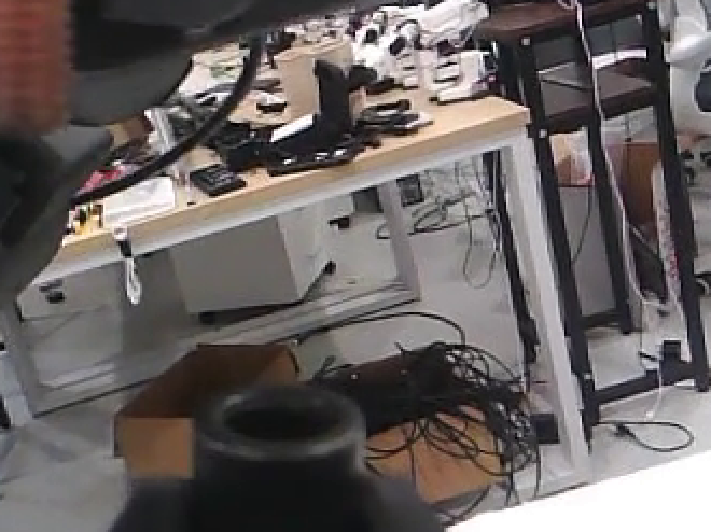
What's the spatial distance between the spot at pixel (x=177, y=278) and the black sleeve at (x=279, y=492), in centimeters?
Close to 321.5 cm.
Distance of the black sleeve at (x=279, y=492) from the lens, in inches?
I'd say 4.0 in.
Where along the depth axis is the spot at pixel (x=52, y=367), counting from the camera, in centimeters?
Estimated at 316.6 cm.
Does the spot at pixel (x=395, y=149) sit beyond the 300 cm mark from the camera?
no
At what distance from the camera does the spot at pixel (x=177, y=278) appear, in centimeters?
Roughly 327.0 cm.
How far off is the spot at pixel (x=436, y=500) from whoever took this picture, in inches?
Maybe 77.4 in.
